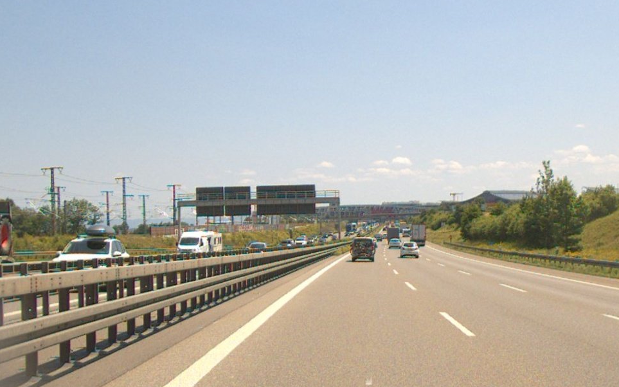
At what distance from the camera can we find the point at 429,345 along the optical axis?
15.5m

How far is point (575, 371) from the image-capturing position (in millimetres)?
12266

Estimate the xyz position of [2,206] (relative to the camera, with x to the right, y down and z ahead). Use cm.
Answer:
(-1446, 59, 4992)

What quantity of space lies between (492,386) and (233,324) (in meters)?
8.62

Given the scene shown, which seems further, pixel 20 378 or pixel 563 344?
pixel 563 344

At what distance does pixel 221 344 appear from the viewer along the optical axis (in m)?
15.5

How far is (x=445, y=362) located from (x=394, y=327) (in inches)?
210

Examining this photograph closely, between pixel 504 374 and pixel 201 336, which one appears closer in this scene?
pixel 504 374

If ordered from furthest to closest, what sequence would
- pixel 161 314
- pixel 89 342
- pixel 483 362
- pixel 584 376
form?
pixel 161 314 → pixel 89 342 → pixel 483 362 → pixel 584 376

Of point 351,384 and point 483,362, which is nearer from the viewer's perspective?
point 351,384

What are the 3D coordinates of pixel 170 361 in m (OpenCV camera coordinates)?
(-1.75, 2.03, 13.19)

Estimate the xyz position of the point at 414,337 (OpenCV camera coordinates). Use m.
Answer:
(1.72, 2.24, 16.79)

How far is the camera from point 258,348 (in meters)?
14.9

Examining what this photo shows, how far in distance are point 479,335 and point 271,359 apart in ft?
16.7

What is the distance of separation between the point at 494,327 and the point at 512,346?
3.42 metres

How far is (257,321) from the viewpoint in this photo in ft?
65.3

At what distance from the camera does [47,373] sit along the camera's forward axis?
39.2ft

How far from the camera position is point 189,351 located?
47.1 ft

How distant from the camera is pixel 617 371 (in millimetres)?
12278

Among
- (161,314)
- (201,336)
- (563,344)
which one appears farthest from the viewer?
(161,314)

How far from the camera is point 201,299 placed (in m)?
24.9

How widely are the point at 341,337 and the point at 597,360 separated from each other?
461 centimetres

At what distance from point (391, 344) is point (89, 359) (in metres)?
4.58
